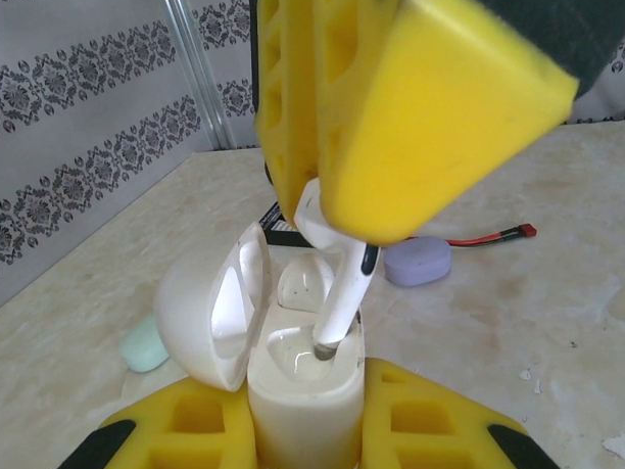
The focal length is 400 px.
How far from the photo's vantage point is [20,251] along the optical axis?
0.499 meters

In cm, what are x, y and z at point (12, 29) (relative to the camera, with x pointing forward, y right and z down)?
(48.8, -37.2, -25.4)

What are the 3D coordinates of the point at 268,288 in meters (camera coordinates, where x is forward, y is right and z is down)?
(0.090, -0.010, 0.012)

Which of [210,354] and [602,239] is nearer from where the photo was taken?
[210,354]

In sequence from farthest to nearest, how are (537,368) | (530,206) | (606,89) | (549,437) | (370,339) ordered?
(606,89), (530,206), (370,339), (537,368), (549,437)

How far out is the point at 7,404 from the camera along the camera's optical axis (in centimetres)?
34.1

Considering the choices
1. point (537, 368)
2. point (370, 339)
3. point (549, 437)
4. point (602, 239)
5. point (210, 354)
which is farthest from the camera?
point (602, 239)

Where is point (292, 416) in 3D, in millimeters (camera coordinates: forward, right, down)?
(62, -3, 28)

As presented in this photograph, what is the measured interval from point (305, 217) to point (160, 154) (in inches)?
27.94

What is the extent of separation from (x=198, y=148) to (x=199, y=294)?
2.613 ft

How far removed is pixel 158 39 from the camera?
706 mm

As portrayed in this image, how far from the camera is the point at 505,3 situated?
0.050m

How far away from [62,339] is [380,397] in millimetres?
427

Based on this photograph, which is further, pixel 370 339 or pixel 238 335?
pixel 370 339

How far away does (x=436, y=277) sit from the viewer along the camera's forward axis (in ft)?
1.144

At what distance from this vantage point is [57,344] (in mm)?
393

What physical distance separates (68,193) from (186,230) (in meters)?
0.183

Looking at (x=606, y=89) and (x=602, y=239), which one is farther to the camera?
(x=606, y=89)

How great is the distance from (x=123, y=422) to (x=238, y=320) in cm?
2.4

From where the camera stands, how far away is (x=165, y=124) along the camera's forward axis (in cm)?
72.6

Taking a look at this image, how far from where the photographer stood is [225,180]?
0.646 m

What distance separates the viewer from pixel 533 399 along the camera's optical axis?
24.8 centimetres

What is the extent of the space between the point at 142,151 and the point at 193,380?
26.88 inches
